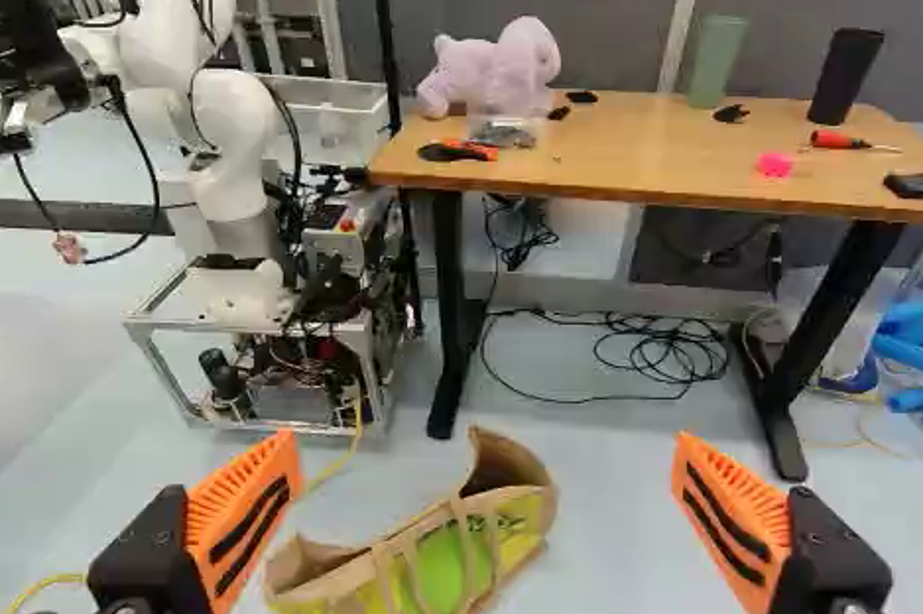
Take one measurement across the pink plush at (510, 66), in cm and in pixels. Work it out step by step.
Real span ≈ 26.4 cm
Edge pixels: (433, 66), (559, 66)
Apparent span = 559 - 433 = 126 px
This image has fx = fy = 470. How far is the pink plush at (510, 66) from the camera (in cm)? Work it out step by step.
Depth = focal length * real span / apparent span = 470 * 26.4 / 126 = 98.5 cm
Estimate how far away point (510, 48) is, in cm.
91.8
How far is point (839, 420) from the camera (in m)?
1.30
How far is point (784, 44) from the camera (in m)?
1.18
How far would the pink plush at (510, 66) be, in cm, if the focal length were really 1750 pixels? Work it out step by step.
Depth = focal length * real span / apparent span = 1750 * 26.4 / 126 = 366.7 cm
